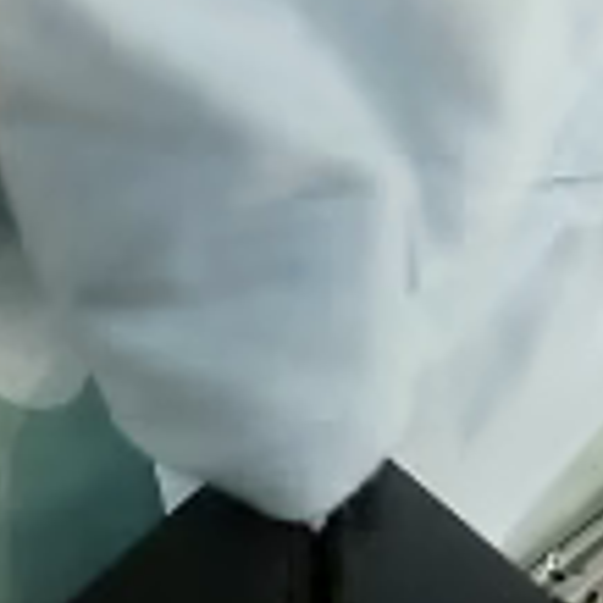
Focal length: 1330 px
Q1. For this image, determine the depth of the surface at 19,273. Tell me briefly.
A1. The surface at 19,273 appears at a camera distance of 160 millimeters.

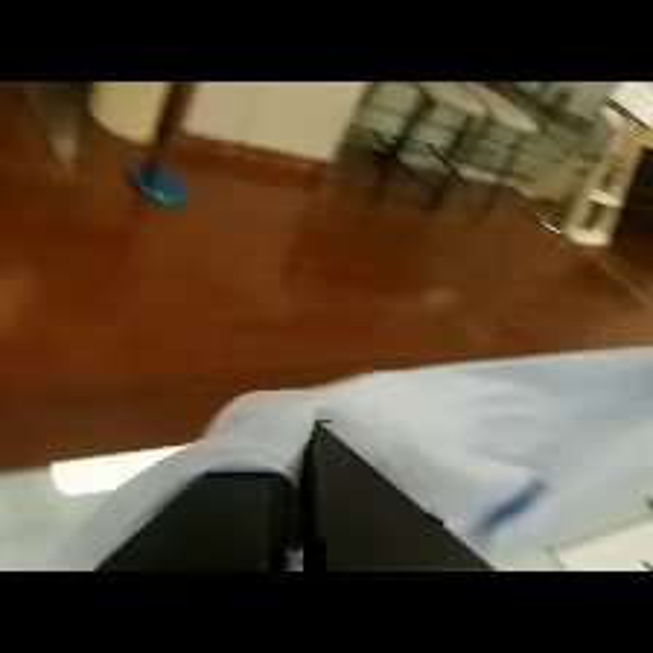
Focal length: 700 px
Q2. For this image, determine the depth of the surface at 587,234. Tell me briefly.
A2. The surface at 587,234 appears at a camera distance of 4021 millimeters.

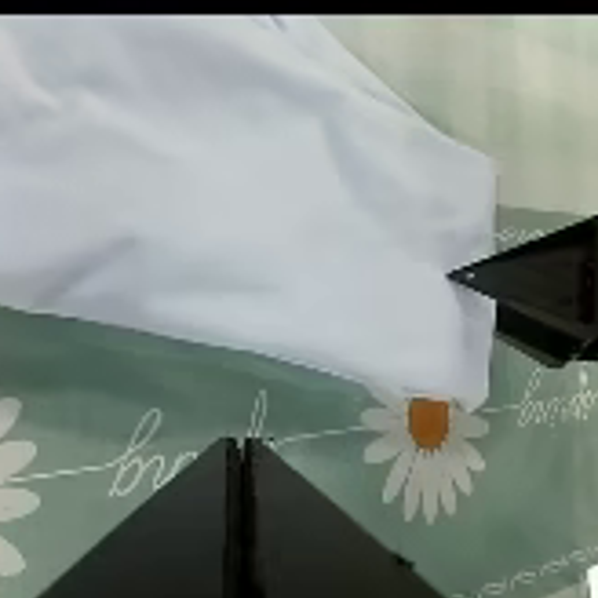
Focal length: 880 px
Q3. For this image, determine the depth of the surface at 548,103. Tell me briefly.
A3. The surface at 548,103 appears at a camera distance of 632 millimeters.

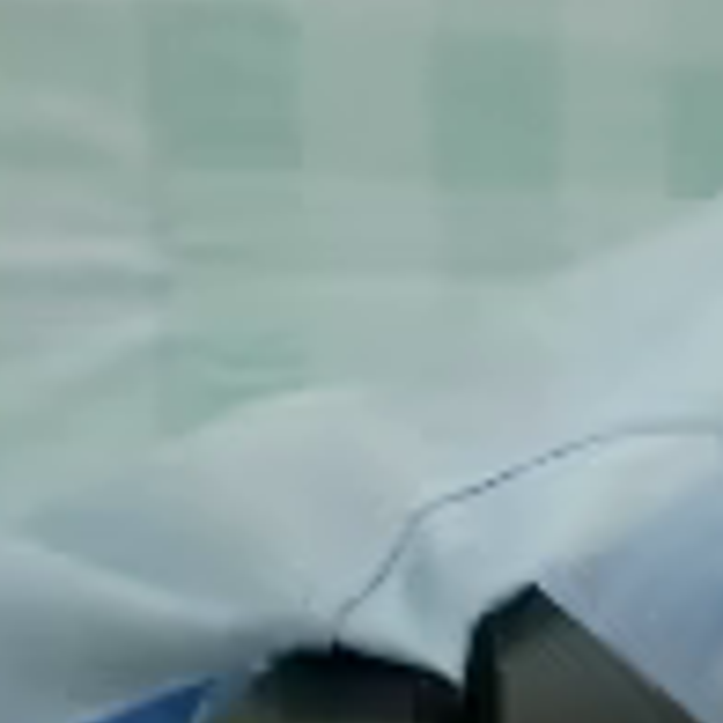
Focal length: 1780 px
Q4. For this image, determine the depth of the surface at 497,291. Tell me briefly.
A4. The surface at 497,291 appears at a camera distance of 445 millimeters.

